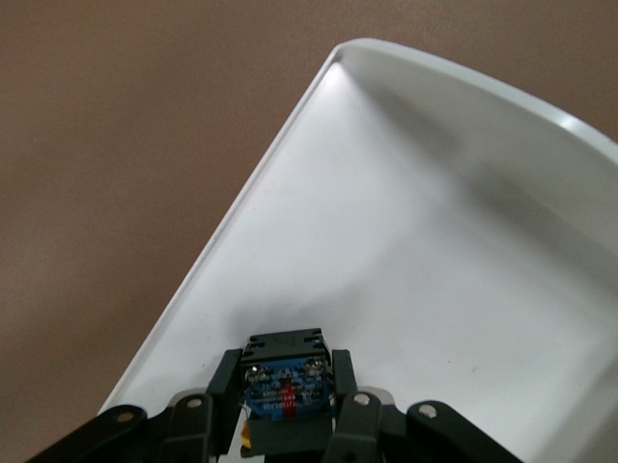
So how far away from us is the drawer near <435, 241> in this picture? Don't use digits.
Seventeen centimetres.
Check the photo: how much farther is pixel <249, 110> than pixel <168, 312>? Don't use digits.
Seven centimetres.
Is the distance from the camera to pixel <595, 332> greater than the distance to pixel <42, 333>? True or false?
False.
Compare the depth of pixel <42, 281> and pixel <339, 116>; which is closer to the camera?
Pixel <339, 116>.
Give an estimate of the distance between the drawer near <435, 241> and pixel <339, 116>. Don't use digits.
Seven centimetres.
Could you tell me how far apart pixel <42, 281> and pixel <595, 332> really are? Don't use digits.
Thirty-two centimetres.
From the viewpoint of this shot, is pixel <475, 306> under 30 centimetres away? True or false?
True.
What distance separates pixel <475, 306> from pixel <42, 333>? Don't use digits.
Twenty-six centimetres.
